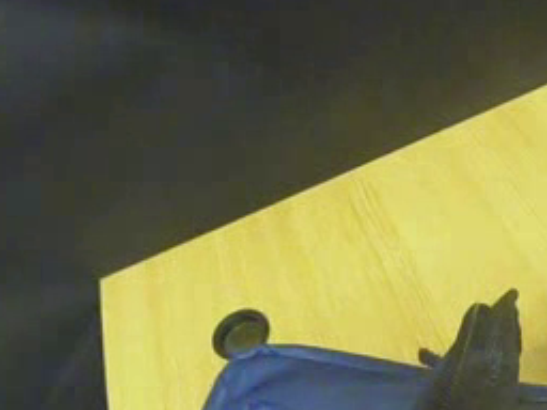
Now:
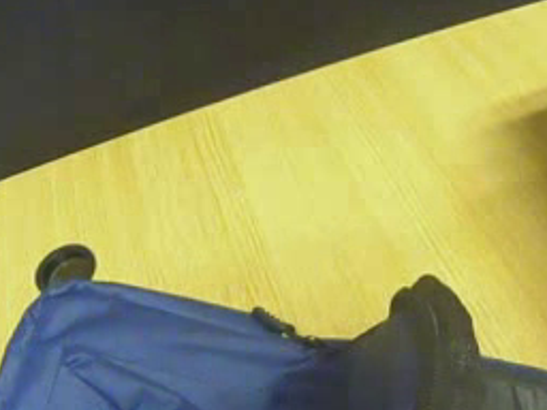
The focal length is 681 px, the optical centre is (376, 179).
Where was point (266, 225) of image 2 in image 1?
[431, 278]
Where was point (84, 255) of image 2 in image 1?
[257, 318]
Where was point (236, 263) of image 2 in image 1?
[401, 316]
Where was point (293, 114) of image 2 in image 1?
[446, 168]
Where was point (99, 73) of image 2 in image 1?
[257, 144]
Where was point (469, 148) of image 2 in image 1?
out of view
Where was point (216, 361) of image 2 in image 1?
[389, 407]
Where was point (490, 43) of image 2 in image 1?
out of view
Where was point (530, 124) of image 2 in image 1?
out of view
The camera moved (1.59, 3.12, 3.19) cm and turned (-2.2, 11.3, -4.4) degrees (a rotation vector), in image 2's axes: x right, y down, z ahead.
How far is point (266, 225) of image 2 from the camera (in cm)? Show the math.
Same point in image 1: (431, 278)
Lens distortion: too large to triangulate
Depth by eye: about 55.2 cm
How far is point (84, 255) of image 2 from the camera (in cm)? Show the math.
Same point in image 1: (257, 318)
Lens distortion: too large to triangulate
Depth by eye: about 54.2 cm
